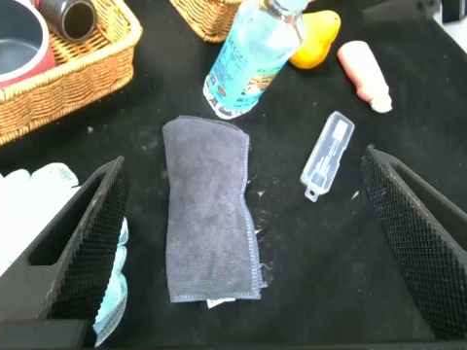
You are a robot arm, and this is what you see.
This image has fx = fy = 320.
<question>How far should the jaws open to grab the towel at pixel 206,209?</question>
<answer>Best guess: 7.9 centimeters.</answer>
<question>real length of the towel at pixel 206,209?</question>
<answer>17.5 centimeters or so.</answer>
